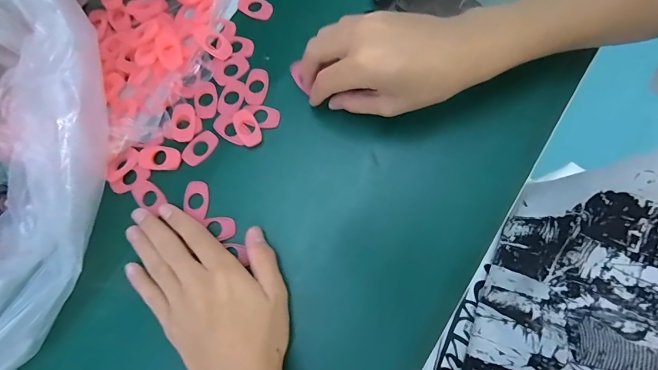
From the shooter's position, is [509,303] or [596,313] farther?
[509,303]

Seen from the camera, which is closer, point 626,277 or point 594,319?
point 626,277

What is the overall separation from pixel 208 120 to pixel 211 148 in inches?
1.01

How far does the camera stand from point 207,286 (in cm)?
24.6

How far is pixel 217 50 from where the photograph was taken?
30.7cm

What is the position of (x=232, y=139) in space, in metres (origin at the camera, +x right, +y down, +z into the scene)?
(-0.080, -0.038, 0.294)

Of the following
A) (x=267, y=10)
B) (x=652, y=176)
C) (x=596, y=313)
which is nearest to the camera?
(x=652, y=176)

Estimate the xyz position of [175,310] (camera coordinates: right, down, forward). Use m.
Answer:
(-0.109, 0.089, 0.252)

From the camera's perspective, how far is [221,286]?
9.65 inches

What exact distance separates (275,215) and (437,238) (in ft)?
0.487

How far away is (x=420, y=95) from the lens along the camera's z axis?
9.62 inches

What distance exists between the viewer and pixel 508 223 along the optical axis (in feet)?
1.256

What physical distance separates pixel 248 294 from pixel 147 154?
0.145 metres

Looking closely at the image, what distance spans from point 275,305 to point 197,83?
0.639ft

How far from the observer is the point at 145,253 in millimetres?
267

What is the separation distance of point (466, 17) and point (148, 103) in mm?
260

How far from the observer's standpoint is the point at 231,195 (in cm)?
28.8

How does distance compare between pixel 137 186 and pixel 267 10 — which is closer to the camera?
pixel 137 186

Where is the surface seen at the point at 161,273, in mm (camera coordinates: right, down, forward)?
(-123, 65, 261)

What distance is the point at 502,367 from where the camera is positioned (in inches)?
13.62

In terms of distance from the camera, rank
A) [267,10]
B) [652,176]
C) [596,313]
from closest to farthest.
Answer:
[652,176]
[596,313]
[267,10]

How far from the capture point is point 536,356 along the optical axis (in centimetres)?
32.3

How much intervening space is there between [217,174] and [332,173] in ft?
0.314
